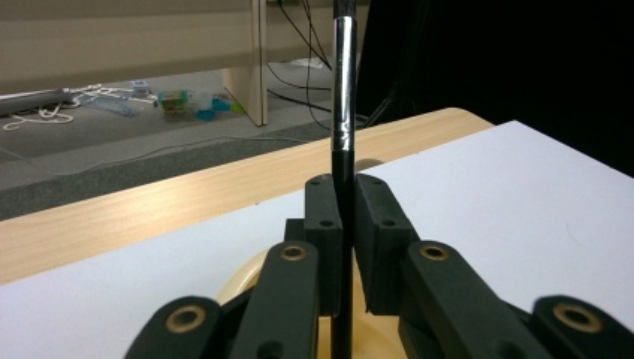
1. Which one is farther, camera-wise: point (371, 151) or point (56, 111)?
point (56, 111)
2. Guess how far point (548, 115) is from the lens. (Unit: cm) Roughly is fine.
86
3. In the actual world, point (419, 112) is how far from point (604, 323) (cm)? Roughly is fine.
136
